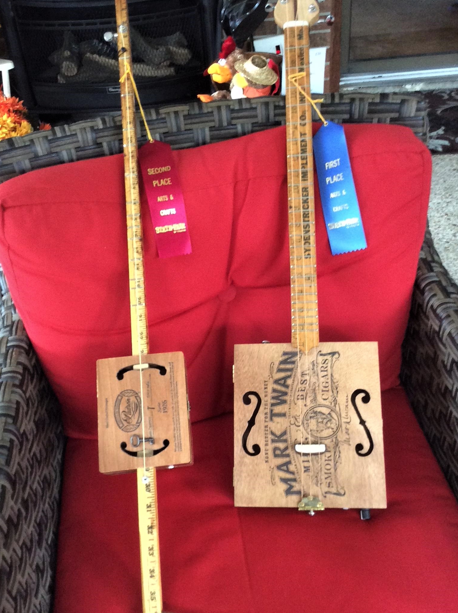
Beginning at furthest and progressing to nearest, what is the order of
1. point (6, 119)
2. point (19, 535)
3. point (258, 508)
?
point (6, 119) > point (258, 508) > point (19, 535)

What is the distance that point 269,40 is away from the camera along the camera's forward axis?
1597 millimetres

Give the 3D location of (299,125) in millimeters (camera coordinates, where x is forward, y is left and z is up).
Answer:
(943, -115, 294)

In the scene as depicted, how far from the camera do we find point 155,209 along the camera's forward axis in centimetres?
91

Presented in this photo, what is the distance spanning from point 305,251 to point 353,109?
12.0 inches

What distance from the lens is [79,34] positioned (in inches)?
92.6

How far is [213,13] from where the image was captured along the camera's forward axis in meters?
2.19

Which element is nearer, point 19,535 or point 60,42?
point 19,535

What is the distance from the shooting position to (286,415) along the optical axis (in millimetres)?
962

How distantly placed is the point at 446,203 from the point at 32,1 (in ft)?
5.75

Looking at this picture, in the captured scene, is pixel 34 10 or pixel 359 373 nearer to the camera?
pixel 359 373

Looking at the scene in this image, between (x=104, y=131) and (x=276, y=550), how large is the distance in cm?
75

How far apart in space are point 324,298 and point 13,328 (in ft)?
1.76

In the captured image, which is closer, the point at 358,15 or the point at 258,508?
the point at 258,508

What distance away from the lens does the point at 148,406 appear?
0.86 meters

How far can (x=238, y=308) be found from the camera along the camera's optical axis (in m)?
1.05

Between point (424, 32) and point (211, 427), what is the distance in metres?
3.06

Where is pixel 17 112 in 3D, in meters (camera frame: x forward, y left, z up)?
(1.71, 0.62, 0.57)

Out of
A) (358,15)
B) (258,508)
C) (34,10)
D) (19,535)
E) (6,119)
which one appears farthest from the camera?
(358,15)

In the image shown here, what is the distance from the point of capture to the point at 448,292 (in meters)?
1.03

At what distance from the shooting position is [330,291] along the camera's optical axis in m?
1.03

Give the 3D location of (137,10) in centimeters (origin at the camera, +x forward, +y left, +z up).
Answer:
(216, 34, 110)

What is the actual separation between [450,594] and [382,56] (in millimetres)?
3049
